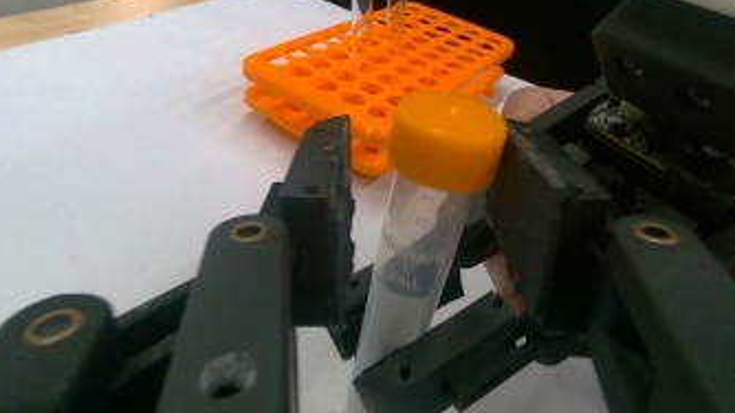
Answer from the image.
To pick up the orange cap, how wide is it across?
20 mm
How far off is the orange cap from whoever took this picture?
82 mm
